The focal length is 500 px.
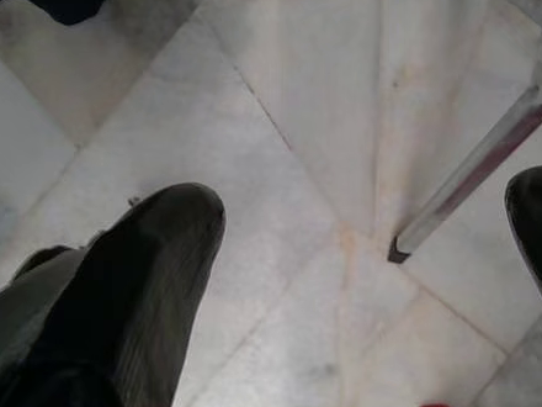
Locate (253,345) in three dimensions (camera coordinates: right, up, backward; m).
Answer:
(-0.023, -0.192, -0.681)

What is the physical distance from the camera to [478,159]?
1.480 ft

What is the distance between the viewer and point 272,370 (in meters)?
0.686

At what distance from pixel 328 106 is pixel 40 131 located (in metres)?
0.363

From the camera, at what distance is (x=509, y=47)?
0.638 metres

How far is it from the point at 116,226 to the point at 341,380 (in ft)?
2.190

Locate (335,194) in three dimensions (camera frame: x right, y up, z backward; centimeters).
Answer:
(8.6, 1.3, -65.8)

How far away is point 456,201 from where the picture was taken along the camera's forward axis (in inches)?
20.24

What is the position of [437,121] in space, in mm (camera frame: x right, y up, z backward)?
(222, 109, -648)

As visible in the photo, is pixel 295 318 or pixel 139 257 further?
pixel 295 318

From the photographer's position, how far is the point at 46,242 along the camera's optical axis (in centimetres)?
65.4

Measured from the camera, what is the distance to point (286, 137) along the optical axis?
647mm

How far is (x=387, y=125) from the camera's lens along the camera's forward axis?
2.125 ft

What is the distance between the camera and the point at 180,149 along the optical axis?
2.119 ft

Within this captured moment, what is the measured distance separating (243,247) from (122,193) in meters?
0.169

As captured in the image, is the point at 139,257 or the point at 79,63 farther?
the point at 79,63

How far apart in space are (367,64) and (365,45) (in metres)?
0.025

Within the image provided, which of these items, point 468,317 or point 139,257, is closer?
point 139,257

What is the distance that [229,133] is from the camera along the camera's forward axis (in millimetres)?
645

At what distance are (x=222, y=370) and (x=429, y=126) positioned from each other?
42.9 cm

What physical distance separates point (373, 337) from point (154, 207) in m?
0.646
